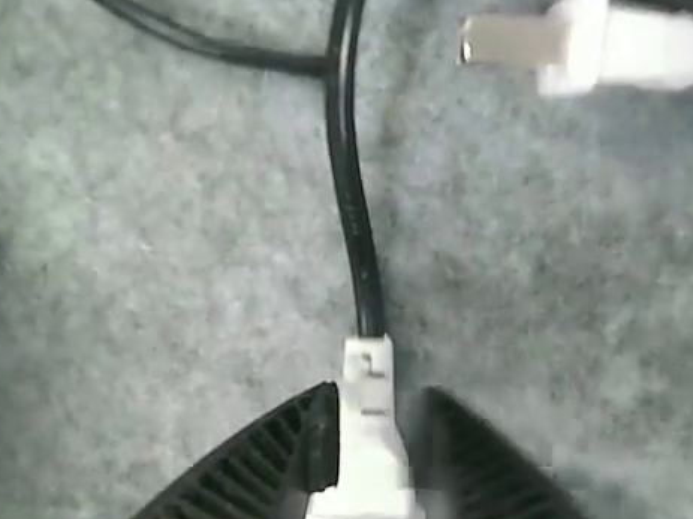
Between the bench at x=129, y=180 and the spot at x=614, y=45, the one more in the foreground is the spot at x=614, y=45.
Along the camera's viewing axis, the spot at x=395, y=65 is 14 centimeters out.
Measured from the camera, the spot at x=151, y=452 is 16 centimeters away.
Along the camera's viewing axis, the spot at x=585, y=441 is 14 centimeters out.
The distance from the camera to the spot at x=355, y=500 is 14 centimeters.
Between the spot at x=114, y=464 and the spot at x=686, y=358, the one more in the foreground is the spot at x=686, y=358.
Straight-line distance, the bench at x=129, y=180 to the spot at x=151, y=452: 6 centimeters.
